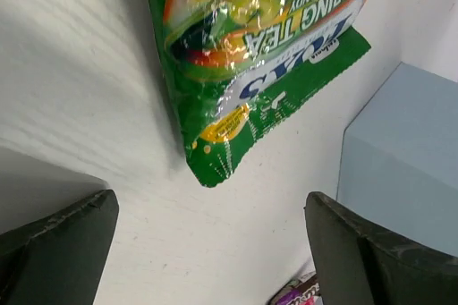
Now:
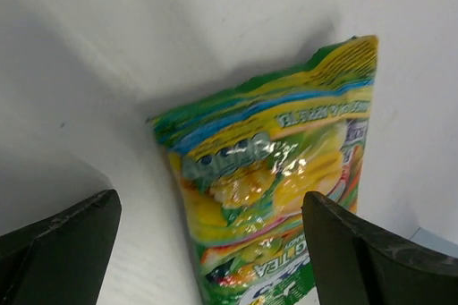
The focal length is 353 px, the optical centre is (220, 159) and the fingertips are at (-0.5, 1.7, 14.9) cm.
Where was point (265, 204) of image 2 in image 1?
out of view
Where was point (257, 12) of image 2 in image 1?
out of view
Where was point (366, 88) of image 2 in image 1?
out of view
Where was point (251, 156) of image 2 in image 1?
out of view
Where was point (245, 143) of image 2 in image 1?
out of view
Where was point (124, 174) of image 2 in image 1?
out of view
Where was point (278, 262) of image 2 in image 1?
[279, 35]
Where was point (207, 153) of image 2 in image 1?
out of view
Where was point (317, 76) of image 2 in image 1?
out of view
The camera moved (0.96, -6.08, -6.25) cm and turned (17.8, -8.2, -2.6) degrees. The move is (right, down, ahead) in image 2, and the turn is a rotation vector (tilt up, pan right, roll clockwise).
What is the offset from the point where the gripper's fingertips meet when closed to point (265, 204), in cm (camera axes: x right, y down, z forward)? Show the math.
Match in image 1: out of view, so can't triangulate
Depth ≈ 16.4 cm
Right of the camera = (x - centre x) × depth / focal length = (265 - 220) × 16.4 / 353 = 2.1 cm
Down from the camera = (y - centre y) × depth / focal length = (204 - 159) × 16.4 / 353 = 2.1 cm
Offset = (right, down, depth) - fingertips = (2.1, 2.1, 16.4) - (-0.5, 1.7, 14.9) = (2.6, 0.4, 1.5) cm
Would the fingertips close on that exact spot? maybe
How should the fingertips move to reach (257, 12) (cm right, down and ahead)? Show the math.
Match in image 1: out of view, so can't triangulate
Depth ≈ 16.6 cm
Right of the camera = (x - centre x) × depth / focal length = (257 - 220) × 16.6 / 353 = 1.7 cm
Down from the camera = (y - centre y) × depth / focal length = (12 - 159) × 16.6 / 353 = -6.9 cm
Offset = (right, down, depth) - fingertips = (1.7, -6.9, 16.6) - (-0.5, 1.7, 14.9) = (2.2, -8.6, 1.7) cm
Would the fingertips close on that exact spot? no
